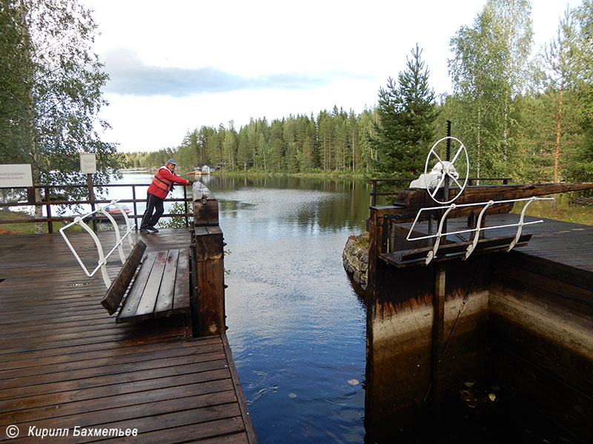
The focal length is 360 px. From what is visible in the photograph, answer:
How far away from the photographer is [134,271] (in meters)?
4.50

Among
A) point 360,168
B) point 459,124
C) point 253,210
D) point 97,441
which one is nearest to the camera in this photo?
point 97,441

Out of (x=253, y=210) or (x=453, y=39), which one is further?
(x=253, y=210)

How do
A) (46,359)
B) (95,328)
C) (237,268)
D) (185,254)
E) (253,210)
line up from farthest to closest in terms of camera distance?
(253,210) > (237,268) > (185,254) > (95,328) > (46,359)

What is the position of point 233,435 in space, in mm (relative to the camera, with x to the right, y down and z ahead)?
(-429, 1447, 2428)

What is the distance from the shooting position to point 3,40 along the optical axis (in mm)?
13484

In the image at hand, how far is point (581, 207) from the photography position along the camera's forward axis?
1950 centimetres

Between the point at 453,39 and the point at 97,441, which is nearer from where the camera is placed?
the point at 97,441

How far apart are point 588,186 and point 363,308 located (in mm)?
7590

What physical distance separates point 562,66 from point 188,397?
24.2 meters

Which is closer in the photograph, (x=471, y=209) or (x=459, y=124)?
(x=471, y=209)

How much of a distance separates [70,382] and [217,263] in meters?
1.59

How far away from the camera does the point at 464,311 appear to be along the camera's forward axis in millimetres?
6500

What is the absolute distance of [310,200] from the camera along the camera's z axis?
39.8m

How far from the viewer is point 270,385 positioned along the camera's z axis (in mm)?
7812

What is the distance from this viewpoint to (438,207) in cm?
506

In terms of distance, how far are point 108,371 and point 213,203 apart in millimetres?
2002

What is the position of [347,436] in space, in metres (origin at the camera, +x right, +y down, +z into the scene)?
(0.87, 3.70, 6.16)

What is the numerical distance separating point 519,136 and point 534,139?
512cm

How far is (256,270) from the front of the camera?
16266 mm

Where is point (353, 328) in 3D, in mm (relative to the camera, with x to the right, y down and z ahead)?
(1681, 3153, 10633)

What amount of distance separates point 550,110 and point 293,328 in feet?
61.5

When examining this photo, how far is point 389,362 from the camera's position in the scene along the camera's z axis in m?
5.81
